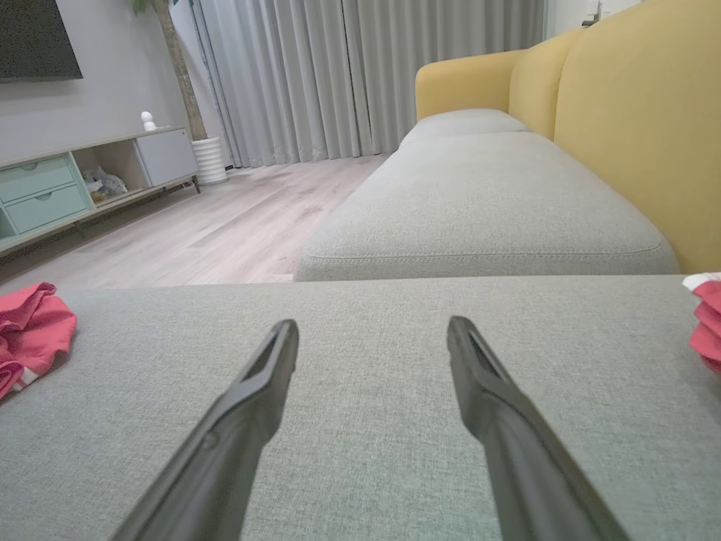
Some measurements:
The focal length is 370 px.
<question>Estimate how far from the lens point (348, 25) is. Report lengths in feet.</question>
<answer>10.7</answer>
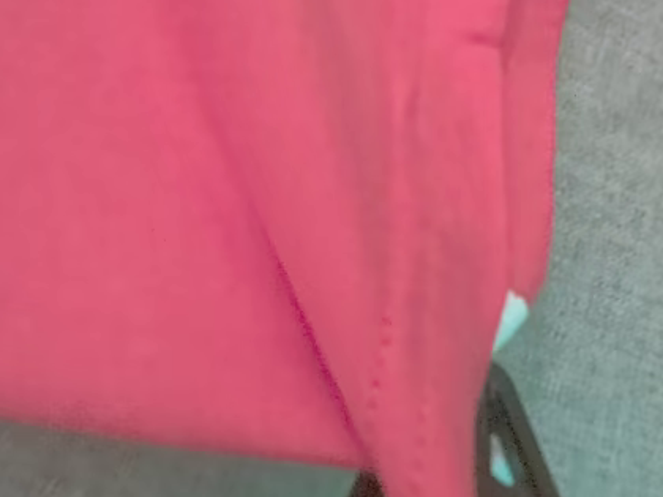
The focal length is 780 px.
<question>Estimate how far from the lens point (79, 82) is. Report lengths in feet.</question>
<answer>0.4</answer>
